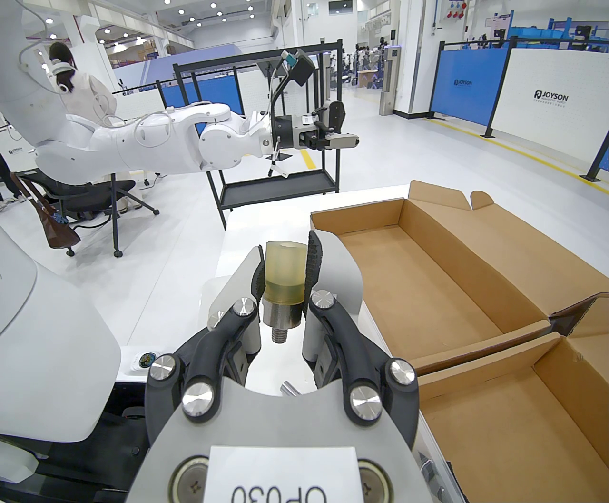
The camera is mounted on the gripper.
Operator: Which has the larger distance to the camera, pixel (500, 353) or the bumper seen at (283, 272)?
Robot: pixel (500, 353)
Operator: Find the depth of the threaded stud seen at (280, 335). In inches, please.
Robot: 4.7
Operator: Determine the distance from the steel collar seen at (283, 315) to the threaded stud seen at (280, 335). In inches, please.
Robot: 0.5
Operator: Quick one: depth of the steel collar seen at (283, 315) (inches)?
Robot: 4.6
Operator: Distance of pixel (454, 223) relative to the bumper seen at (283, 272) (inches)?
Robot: 17.3
